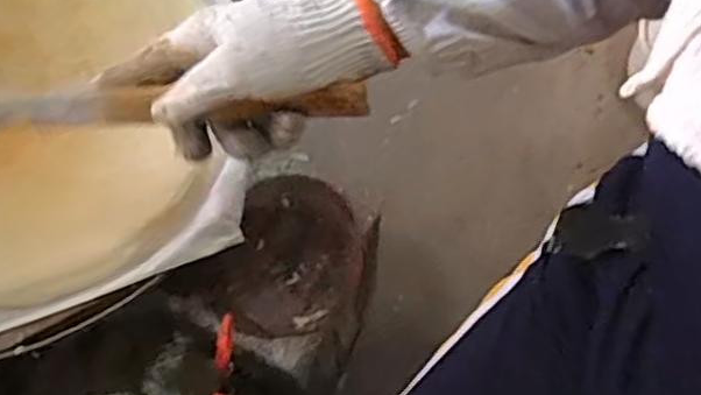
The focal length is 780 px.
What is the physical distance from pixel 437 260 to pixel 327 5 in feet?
2.684

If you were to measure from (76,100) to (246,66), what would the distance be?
0.126 meters

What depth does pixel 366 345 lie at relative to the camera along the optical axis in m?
1.185

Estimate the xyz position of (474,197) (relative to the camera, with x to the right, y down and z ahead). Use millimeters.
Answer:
(200, 2, 1243)

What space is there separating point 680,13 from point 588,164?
1019 mm

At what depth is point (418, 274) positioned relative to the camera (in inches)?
47.58

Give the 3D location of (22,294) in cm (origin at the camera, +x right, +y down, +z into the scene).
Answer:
(-28.4, 8.5, 67.9)

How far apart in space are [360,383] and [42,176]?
0.642 meters

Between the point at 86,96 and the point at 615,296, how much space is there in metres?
0.347

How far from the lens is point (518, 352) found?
534 mm

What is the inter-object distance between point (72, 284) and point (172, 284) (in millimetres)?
108

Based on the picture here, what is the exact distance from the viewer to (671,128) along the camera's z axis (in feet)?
0.934

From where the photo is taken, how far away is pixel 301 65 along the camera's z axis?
0.441 metres

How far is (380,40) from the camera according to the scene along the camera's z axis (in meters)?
0.444

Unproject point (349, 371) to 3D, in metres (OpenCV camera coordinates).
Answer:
(0.001, 0.267, 1.178)

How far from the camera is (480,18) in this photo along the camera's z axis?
0.444 m

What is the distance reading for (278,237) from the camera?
773 mm

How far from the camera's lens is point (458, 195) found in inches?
48.96
